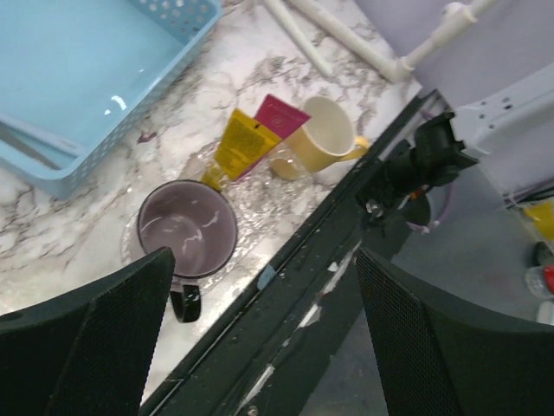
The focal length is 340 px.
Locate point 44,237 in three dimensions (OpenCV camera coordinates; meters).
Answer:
(-0.222, 0.023, 0.316)

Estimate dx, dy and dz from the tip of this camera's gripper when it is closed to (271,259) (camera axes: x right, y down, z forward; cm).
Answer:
(-0.4, 4.1, 28.4)

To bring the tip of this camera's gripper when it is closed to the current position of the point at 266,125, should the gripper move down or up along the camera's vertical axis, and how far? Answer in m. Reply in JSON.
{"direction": "up", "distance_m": 0.103}

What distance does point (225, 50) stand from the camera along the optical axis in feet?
1.638

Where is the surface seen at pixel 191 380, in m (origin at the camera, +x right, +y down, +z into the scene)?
(-0.089, 0.169, 0.340)

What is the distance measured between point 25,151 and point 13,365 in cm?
33.8

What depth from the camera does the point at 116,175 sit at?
0.366m

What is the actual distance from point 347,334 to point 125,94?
40.7 cm

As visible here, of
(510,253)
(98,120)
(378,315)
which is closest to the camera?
(378,315)

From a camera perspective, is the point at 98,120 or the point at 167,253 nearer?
the point at 167,253

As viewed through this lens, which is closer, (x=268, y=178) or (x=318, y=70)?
(x=268, y=178)

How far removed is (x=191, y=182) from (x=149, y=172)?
0.341 feet

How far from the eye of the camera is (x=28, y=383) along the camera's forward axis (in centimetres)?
6.6

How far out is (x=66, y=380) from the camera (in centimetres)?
7.7

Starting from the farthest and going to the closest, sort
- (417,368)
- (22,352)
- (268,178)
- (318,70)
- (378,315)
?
1. (318,70)
2. (268,178)
3. (378,315)
4. (417,368)
5. (22,352)

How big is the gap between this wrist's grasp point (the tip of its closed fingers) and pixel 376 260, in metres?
0.049

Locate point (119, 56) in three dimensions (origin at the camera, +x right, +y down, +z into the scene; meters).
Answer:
(-0.196, -0.190, 0.411)

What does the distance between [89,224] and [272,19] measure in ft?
1.480

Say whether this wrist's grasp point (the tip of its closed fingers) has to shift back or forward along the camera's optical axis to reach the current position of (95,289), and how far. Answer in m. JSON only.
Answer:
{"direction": "back", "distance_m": 0.052}

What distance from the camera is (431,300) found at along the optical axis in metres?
0.087

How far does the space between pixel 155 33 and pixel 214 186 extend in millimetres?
260

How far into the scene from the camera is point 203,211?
34.2 centimetres

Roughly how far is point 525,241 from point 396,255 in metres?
0.419

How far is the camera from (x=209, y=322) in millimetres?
365

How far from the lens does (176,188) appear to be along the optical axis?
30.9 centimetres

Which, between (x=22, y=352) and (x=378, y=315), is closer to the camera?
(x=22, y=352)

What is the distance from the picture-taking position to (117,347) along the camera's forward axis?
0.327ft
